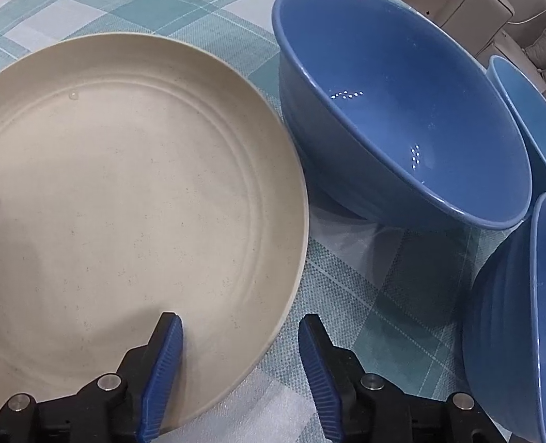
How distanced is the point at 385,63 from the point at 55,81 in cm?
21.2

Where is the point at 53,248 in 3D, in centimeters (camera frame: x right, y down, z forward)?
(-9.8, 1.1, 11.8)

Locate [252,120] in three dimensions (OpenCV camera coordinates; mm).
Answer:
(-9, -47, 143)

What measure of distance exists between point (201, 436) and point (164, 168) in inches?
5.15

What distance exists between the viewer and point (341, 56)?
0.607 ft

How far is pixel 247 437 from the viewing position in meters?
0.127

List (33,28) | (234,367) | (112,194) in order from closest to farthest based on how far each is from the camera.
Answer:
1. (234,367)
2. (112,194)
3. (33,28)

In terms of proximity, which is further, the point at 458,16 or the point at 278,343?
the point at 458,16

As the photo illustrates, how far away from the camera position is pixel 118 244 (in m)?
0.130

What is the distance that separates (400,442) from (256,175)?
0.120 m

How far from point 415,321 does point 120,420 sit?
176mm

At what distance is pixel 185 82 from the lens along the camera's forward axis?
0.153m

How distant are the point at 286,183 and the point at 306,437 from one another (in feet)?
0.415

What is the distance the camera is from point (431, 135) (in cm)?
20.1

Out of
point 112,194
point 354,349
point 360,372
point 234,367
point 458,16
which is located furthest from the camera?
point 458,16

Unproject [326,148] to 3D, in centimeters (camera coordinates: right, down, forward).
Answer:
(2.1, -2.8, 11.9)

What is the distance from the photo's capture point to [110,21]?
0.205 metres

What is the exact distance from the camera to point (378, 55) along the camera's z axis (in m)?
0.193

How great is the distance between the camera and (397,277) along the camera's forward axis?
0.612 feet

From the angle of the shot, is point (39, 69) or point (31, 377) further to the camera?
point (39, 69)

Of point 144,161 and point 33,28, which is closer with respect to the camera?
point 144,161

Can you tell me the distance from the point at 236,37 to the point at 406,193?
206 millimetres

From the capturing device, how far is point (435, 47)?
182 mm
